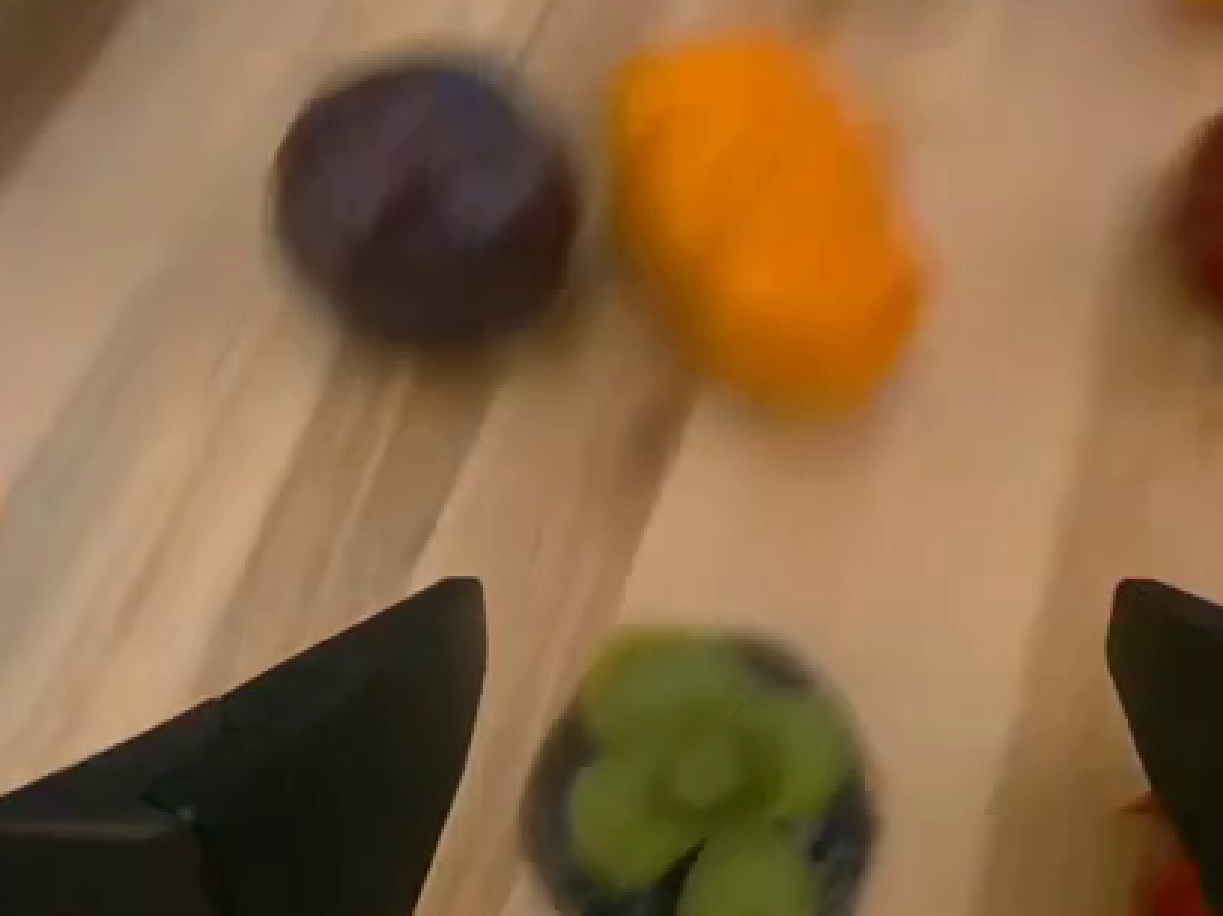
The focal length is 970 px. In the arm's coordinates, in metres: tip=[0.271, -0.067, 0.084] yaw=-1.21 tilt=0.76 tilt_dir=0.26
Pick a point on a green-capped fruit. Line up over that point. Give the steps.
Green-capped fruit: at (699, 804)
Where the gripper would land: (772, 687)
Offset right in the image ≈ -0.011 m
Offset up in the image ≈ -0.017 m
Image right, in the arm's axes = (cos(yaw), sin(yaw)) = (cos(-1.21), sin(-1.21)) = (0.353, -0.936)
Image up, in the arm's axes = (-sin(yaw), cos(yaw)) = (0.936, 0.353)
Move = offset right · image right + offset up · image up = -0.011 · (0.353, -0.936) + (-0.017) · (0.936, 0.353) = (-0.020, 0.004) m
Target = tip + move = (0.271, -0.067) + (-0.020, 0.004) = (0.251, -0.063) m
Length of the move = √((-0.020)² + 0.004²) = 0.02040 m
Already lined up (within 0.02 m)? 0.02040 ≥ 0.02, so no
